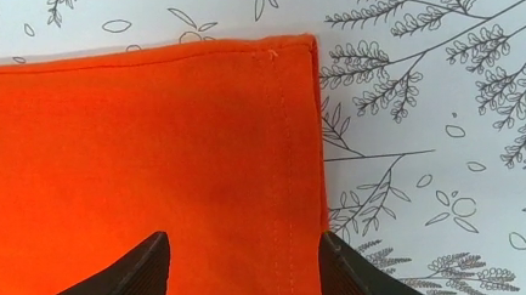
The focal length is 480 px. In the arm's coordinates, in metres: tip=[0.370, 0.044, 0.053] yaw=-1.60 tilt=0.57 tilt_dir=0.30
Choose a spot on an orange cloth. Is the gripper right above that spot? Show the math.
Orange cloth: pixel (10, 181)
Where the gripper would land: (264, 196)
Gap right in the image ≈ -0.112 m
Gap up in the image ≈ -0.001 m
Image right, in the arm's axes = (cos(yaw), sin(yaw)) = (cos(-1.60), sin(-1.60)) = (-0.029, -1.000)
Image up, in the arm's axes = (-sin(yaw), cos(yaw)) = (1.000, -0.029)
Move = gap right × image right + gap up × image up = -0.112 × (-0.029, -1.000) + (-0.001) × (1.000, -0.029) = (0.002, 0.112) m
Goal = tip + move = (0.370, 0.044) + (0.002, 0.112) = (0.372, 0.156) m
Distance to move = √(0.002² + 0.112²) = 0.112 m
Lined up (within 0.02 m)? 0.112 ≥ 0.02, so no
